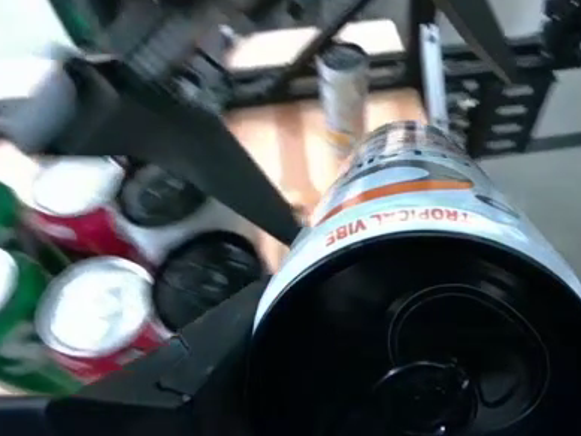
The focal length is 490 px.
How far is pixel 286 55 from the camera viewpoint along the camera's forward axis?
0.831 meters

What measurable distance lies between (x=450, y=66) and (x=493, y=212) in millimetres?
717

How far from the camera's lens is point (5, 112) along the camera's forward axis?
0.797 m

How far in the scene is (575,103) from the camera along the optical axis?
6.089 ft

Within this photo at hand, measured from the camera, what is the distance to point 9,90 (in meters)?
0.834

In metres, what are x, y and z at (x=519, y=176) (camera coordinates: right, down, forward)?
(0.838, -0.151, 1.671)

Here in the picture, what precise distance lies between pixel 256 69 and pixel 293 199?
0.270 metres

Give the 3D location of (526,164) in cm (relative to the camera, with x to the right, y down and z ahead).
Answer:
(88.2, -19.9, 169.9)

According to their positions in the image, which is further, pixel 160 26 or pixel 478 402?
pixel 160 26

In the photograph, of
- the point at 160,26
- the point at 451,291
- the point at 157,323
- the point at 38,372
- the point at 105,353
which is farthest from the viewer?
the point at 38,372

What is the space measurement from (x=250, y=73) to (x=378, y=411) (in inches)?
30.72

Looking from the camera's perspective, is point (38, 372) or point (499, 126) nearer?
point (38, 372)

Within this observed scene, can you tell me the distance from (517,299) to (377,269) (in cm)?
2.1

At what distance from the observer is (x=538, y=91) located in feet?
2.438

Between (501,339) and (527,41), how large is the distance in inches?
32.42

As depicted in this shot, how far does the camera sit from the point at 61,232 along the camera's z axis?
0.310 meters

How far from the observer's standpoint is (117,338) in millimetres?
253

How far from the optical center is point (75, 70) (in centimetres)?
16.4

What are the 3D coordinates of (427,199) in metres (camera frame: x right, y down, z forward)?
(0.023, -0.003, 0.080)

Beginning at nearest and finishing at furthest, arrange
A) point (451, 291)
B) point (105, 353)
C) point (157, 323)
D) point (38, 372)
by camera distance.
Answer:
point (451, 291)
point (157, 323)
point (105, 353)
point (38, 372)

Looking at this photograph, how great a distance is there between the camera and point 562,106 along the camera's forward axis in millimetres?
1855

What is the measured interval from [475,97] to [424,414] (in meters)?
0.764

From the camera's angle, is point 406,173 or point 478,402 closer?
point 478,402
